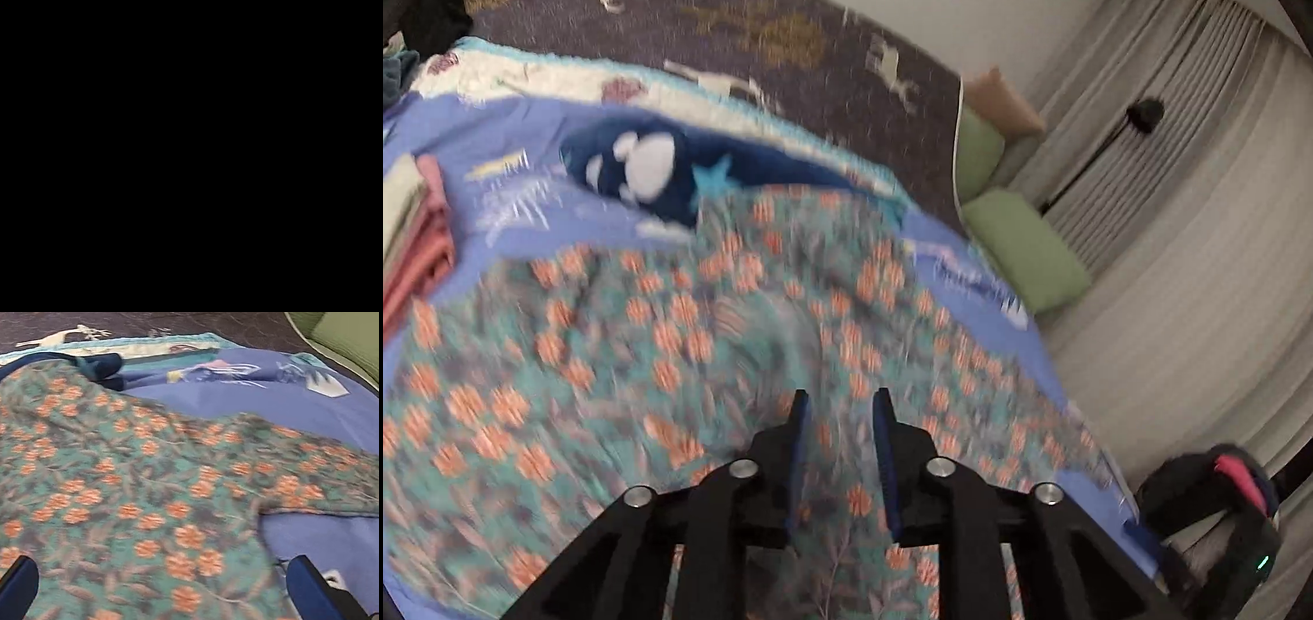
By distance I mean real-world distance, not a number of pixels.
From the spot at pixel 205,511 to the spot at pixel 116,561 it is 8 centimeters.
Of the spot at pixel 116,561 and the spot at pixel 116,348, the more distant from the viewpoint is the spot at pixel 116,348.
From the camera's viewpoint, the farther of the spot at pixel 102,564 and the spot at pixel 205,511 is the spot at pixel 205,511.
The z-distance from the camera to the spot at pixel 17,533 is 21 centimeters.
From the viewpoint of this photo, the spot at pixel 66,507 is 24 centimeters away.
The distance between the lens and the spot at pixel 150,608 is 17 centimeters.
